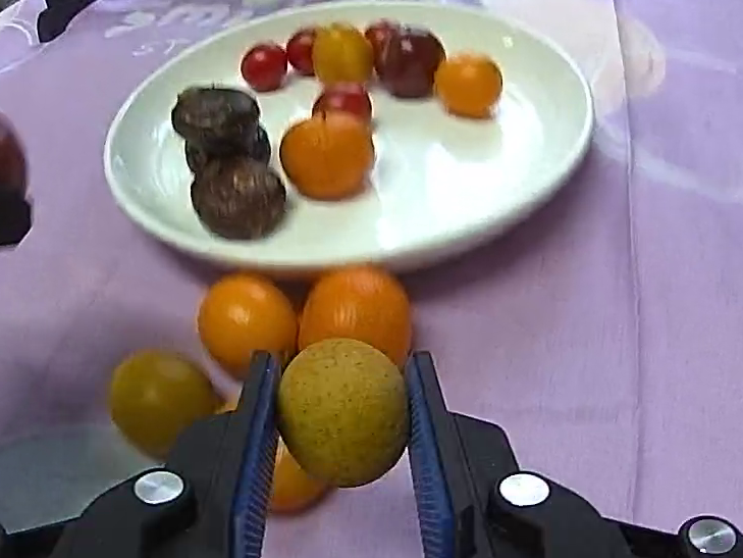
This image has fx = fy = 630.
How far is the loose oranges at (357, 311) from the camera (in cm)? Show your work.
True span ≈ 3.8 cm
Opposite edges: (305, 303), (411, 320)
Span in pixels = √((411 − 305)² + (320 − 303)²) = 107 px
Depth = focal length × true span / span in pixels = 630 × 3.8 / 107 = 22.4 cm
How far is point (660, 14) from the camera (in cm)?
39.8
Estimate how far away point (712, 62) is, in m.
0.347
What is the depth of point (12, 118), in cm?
42.1
